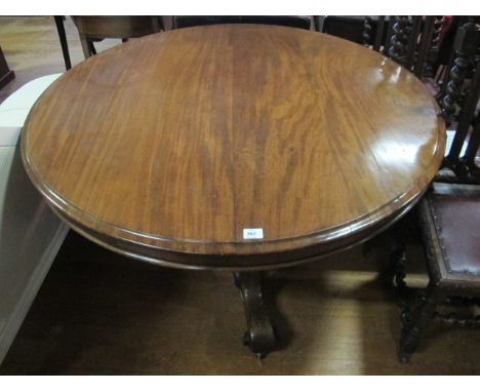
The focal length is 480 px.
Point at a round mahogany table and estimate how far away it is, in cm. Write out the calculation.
Location: (234, 148)
Edges: (22, 151), (443, 145)
Size in the image = √((443 − 22)² + (151 − 145)²) = 421 px
True size ≈ 123.4 cm
Depth = focal length × true size ÷ size in the image = 480 × 123.4 ÷ 421 = 140.7 cm
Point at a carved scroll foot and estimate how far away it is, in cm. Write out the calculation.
Location: (255, 314)
Edges: (246, 272), (264, 357)
Size in the image = √((264 − 246)² + (357 − 272)²) = 87 px
True size ≈ 32.7 cm
Depth = focal length × true size ÷ size in the image = 480 × 32.7 ÷ 87 = 180.4 cm
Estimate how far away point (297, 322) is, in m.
1.972
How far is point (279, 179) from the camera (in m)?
1.303
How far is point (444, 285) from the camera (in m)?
1.558
